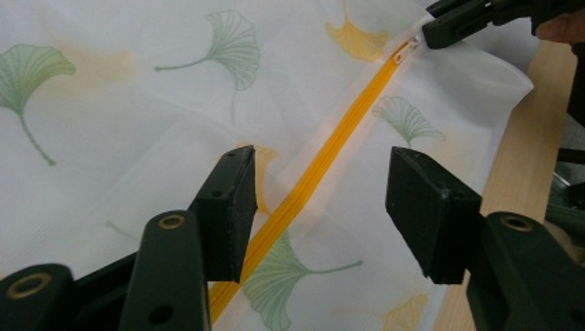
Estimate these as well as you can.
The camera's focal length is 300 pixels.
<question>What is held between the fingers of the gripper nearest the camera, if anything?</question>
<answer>Nothing is held between them.</answer>
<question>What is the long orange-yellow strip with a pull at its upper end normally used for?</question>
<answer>It is a zipper, used to open and close an item such as a bag.</answer>
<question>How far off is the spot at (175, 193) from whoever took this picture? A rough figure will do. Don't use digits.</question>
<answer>Six inches.</answer>
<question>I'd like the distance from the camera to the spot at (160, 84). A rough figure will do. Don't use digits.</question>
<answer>Seven inches.</answer>
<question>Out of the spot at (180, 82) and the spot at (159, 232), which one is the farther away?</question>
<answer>The spot at (180, 82).</answer>
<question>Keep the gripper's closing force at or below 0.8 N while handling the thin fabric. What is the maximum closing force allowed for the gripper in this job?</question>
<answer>The maximum closing force allowed is 0.8 N.</answer>
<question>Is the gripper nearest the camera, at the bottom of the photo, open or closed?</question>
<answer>The gripper nearest the camera is open.</answer>
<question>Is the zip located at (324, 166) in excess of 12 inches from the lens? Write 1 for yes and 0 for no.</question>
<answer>0</answer>
